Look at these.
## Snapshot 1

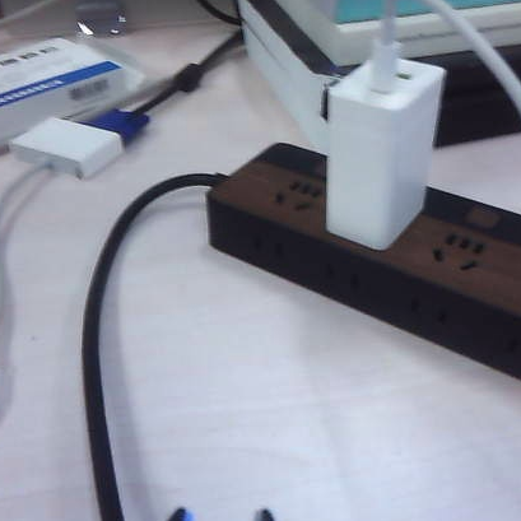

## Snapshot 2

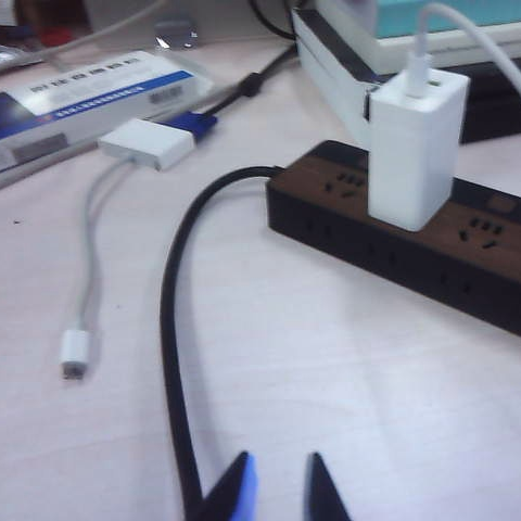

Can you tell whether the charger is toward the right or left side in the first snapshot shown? right
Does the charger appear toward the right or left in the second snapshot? right
